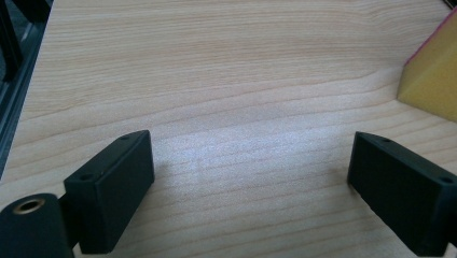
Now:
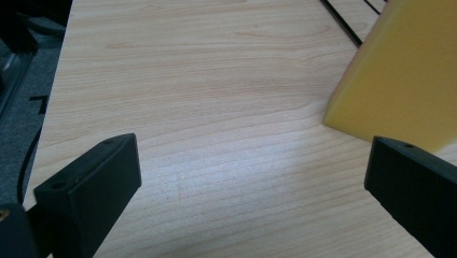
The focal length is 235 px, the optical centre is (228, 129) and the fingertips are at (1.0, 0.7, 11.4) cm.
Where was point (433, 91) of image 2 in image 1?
out of view
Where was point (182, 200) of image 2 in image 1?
[204, 198]
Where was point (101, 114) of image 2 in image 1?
[101, 79]
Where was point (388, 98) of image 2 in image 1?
out of view
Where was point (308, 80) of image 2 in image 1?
[373, 40]
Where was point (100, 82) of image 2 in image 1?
[101, 38]
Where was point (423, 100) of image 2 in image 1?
out of view
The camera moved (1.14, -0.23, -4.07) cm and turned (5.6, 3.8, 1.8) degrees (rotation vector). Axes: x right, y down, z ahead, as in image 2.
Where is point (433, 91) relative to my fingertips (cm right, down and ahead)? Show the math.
Match in image 1: out of view, so can't triangulate
Depth ≈ 11.9 cm
Right of the camera = (x - centre x) × depth / focal length = (433 - 228) × 11.9 / 235 = 10.4 cm
Down from the camera = (y - centre y) × depth / focal length = (91 - 129) × 11.9 / 235 = -1.9 cm
From the fingertips = (right, down, depth) - fingertips = (10.4, -1.9, 11.9) - (1.0, 0.7, 11.4) = (9.4, -2.6, 0.5) cm
If I closed now, would that point be between the fingertips? no
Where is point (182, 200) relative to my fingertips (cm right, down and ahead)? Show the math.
Match in image 1: (204, 198)
Lens distortion: small
With the camera's turn undone = (204, 198) rotated by (-5.6, -3.8, -1.8) degrees = (190, 226)
Disparity in y = 226 - 200 = 26 px
Pixels from centre = 226 - 129 = 97 px
Depth = (focal length × move down - pixels from centre × move ahead) / disparity = (235 × (-0.23) - 97 × (-4.07)) / 26 = (-54.05 - (-394.79)) / 26 = 340.74 / 26 = 13.1 cm
Right of the camera = (x - centre x) × depth / focal length = (182 - 228) × 13.1 / 235 = -2.6 cm
Down from the camera = (y - centre y) × depth / focal length = (200 - 129) × 13.1 / 235 = 4.0 cm
From the fingertips = (right, down, depth) - fingertips = (-2.6, 4.0, 13.1) - (1.0, 0.7, 11.4) = (-3.6, 3.3, 1.7) cm
If I closed now, would that point be between the fingertips? no
